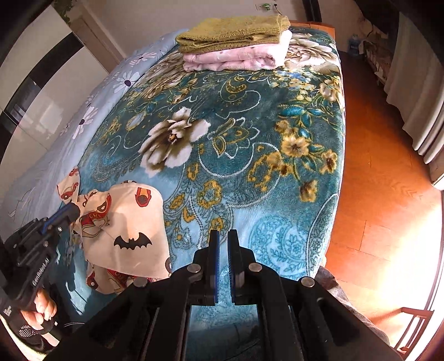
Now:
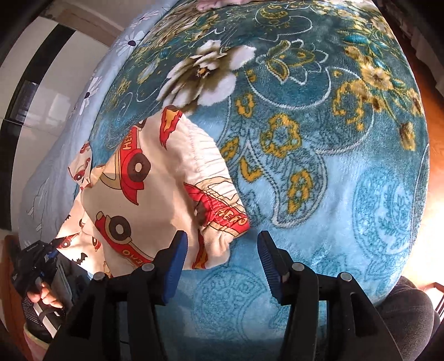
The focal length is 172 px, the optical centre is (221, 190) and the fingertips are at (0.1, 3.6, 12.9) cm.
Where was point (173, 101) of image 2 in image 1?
[149, 157]
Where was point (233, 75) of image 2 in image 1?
[190, 147]
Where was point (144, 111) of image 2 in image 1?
[129, 158]
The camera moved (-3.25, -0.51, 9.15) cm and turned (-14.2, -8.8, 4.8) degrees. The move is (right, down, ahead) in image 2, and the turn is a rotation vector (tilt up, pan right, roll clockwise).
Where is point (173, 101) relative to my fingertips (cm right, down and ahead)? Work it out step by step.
Same point in image 1: (149, 157)
Lens distortion: too large to triangulate
Depth ≈ 20.7 cm
Right of the camera ≈ -6.8 cm
Down from the camera ≈ -12.4 cm
From the fingertips = (right, down, depth) − fingertips = (-6.8, -12.4, 20.7) − (0.1, 3.6, 12.9) = (-6.9, -16.0, 7.8) cm
If I closed now, would that point be between the fingertips? no
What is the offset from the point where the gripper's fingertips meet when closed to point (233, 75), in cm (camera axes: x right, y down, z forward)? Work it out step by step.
Same point in image 1: (190, 147)
Lens distortion: too large to triangulate
Depth ≈ 16.3 cm
Right of the camera ≈ 1.3 cm
Down from the camera ≈ -13.1 cm
From the fingertips = (right, down, depth) − fingertips = (1.3, -13.1, 16.3) − (0.1, 3.6, 12.9) = (1.2, -16.7, 3.4) cm
If I closed now, would that point be between the fingertips? no
